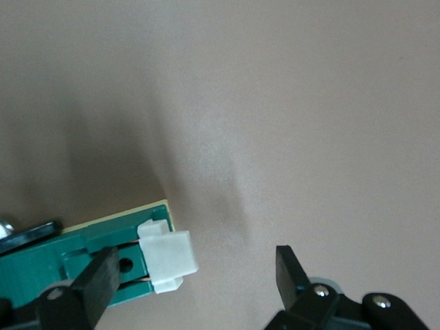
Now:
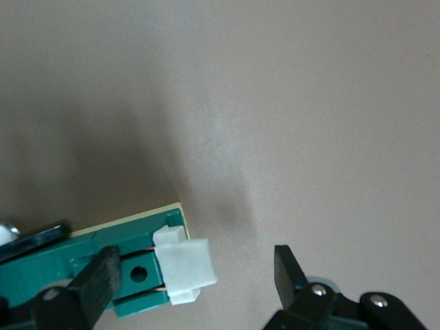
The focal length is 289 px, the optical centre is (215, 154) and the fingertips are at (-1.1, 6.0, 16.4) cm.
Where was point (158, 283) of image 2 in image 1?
[143, 274]
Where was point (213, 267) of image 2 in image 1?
[194, 258]
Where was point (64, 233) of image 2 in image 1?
[56, 229]
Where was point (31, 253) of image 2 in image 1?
[24, 248]
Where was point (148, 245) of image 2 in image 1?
[133, 238]
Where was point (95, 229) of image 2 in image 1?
[86, 225]
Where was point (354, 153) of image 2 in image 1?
[336, 152]
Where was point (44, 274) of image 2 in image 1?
[37, 268]
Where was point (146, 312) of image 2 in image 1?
[132, 301]
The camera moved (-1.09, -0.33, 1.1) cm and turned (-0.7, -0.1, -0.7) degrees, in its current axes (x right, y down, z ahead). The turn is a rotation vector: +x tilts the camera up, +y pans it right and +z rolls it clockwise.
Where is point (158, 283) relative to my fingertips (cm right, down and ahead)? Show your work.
Same point in image 1: (143, 274)
Lens distortion: small
Corrected for the turn = (143, 274) rotated by (0.7, 0.1, 0.7) degrees = (142, 269)
Disparity in x = 142 - 158 = -16 px
Pixels from centre = 142 - 215 = -73 px
Depth = (focal length × move right - pixels from centre × move ahead) / disparity = (289 × (-1.09) - (-73) × 1.1) / (-16) = (-315.01 - (-80.3)) / (-16) = -234.71 / (-16) = 14.7 cm
Right of the camera = (x - centre x) × depth / focal length = (158 - 215) × 14.7 / 289 = -2.9 cm
Down from the camera = (y - centre y) × depth / focal length = (283 - 154) × 14.7 / 289 = 6.6 cm
Offset = (right, down, depth) - fingertips = (-2.9, 6.6, 14.7) - (-1.1, 6.0, 16.4) = (-1.8, 0.6, -1.7) cm
Would the fingertips close on that exact spot? yes
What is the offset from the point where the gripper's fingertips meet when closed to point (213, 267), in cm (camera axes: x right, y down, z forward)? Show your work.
Same point in image 1: (194, 258)
Lens distortion: small
Corrected for the turn = (194, 258) rotated by (0.7, 0.1, 0.7) degrees = (193, 254)
Disparity in x = 193 - 213 = -20 px
Pixels from centre = 193 - 215 = -22 px
Depth = (focal length × move right - pixels from centre × move ahead) / disparity = (289 × (-1.09) - (-22) × 1.1) / (-20) = (-315.01 - (-24.2)) / (-20) = -290.81 / (-20) = 14.5 cm
Right of the camera = (x - centre x) × depth / focal length = (213 - 215) × 14.5 / 289 = -0.1 cm
Down from the camera = (y - centre y) × depth / focal length = (267 - 154) × 14.5 / 289 = 5.7 cm
Offset = (right, down, depth) - fingertips = (-0.1, 5.7, 14.5) - (-1.1, 6.0, 16.4) = (1.0, -0.3, -1.9) cm
Would the fingertips close on that exact spot? yes
